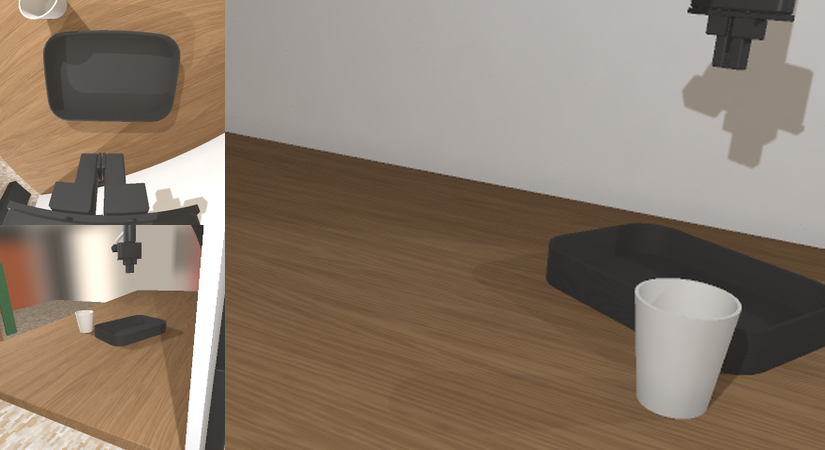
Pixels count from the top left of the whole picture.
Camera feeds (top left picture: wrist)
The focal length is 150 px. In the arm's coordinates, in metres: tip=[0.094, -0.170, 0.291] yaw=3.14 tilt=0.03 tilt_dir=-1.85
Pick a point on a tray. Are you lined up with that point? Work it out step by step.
Tray: pixel (111, 75)
Where the gripper would land: (109, 79)
Gap right in the image ≈ 0.005 m
Gap up in the image ≈ 0.011 m
Image right, in the arm's axes = (cos(yaw), sin(yaw)) = (cos(3.14), sin(3.14)) = (-1.000, 0.002)
Image up, in the arm's axes = (-sin(yaw), cos(yaw)) = (-0.002, -1.000)
Move = gap right * image right + gap up * image up = 0.005 * (-1.000, 0.002) + 0.011 * (-0.002, -1.000) = (-0.005, -0.011) m
New position = tip + move = (0.094, -0.170) + (-0.005, -0.011) = (0.089, -0.181) m
Length of the move = sqrt((-0.005)^2 + (-0.011)^2) = 0.012 m
Lined up (within 0.02 m)? 0.012 < 0.02, so yes
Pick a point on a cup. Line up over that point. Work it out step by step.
Cup: pixel (42, 8)
Where the gripper would land: (109, 79)
Gap right in the image ≈ -0.153 m
Gap up in the image ≈ 0.189 m
Image right, in the arm's axes = (cos(yaw), sin(yaw)) = (cos(3.14), sin(3.14)) = (-1.000, 0.002)
Image up, in the arm's axes = (-sin(yaw), cos(yaw)) = (-0.002, -1.000)
Move = gap right * image right + gap up * image up = -0.153 * (-1.000, 0.002) + 0.189 * (-0.002, -1.000) = (0.153, -0.189) m
New position = tip + move = (0.094, -0.170) + (0.153, -0.189) = (0.247, -0.359) m
Length of the move = sqrt(0.153^2 + (-0.189)^2) = 0.243 m
Lined up already (within 0.02 m)? 0.243 >= 0.02, so no
